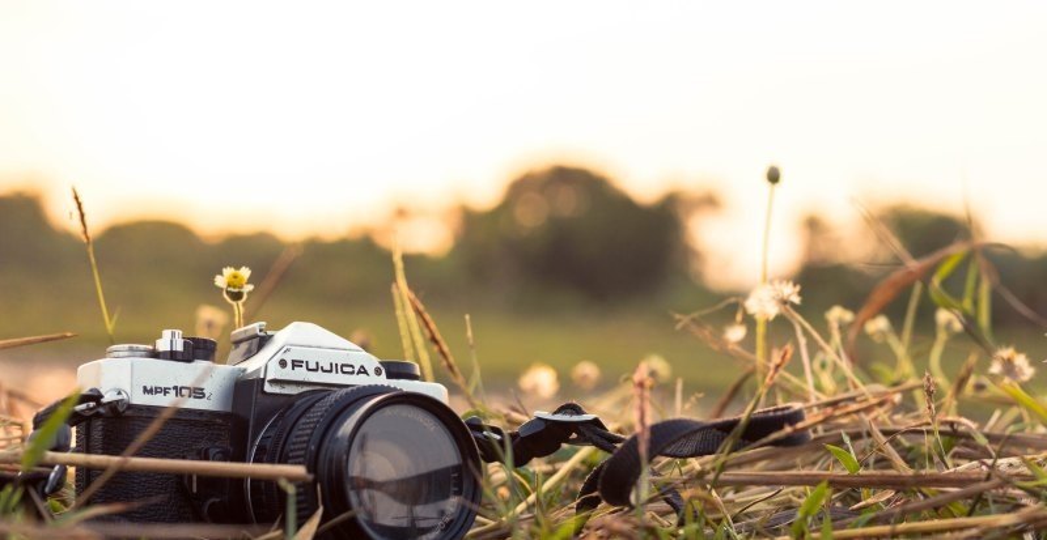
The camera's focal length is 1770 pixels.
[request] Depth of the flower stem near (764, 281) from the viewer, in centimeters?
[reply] 70.8
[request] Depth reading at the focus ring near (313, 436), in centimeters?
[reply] 58.2
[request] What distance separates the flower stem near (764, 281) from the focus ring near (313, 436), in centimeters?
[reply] 21.4
